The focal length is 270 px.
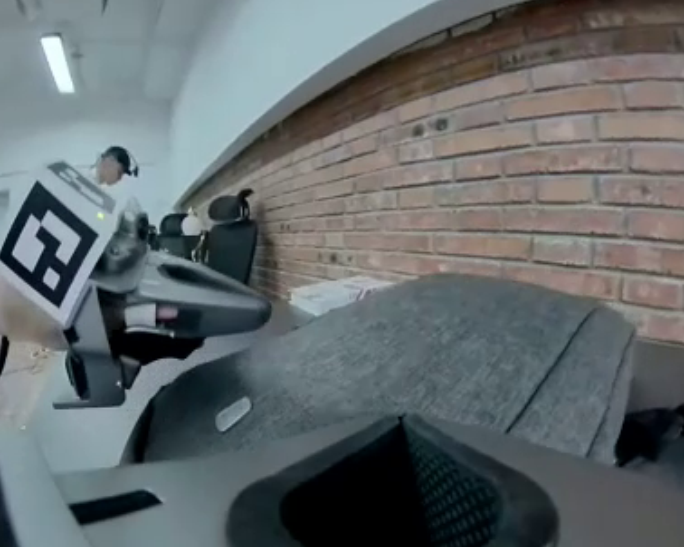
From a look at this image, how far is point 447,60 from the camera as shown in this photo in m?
0.53

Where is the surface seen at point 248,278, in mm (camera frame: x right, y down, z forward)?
(-442, 20, 1307)

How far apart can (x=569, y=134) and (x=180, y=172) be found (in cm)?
338.1

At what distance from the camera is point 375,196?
79.1 cm

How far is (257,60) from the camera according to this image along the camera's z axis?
3.501 ft

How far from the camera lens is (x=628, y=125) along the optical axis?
27.5 centimetres

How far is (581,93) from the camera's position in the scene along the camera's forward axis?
32.7 cm

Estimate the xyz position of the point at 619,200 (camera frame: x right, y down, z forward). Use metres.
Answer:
(0.465, -0.135, 0.312)

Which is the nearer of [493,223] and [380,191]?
[493,223]

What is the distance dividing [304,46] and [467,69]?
22.04 inches

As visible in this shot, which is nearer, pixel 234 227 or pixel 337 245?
pixel 337 245

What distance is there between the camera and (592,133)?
0.33m

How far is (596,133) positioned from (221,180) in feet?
7.44

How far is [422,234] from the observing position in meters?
0.67

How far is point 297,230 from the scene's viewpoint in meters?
1.19

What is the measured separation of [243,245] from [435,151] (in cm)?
100.0

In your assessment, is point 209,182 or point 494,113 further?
point 209,182

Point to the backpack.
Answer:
(438,343)
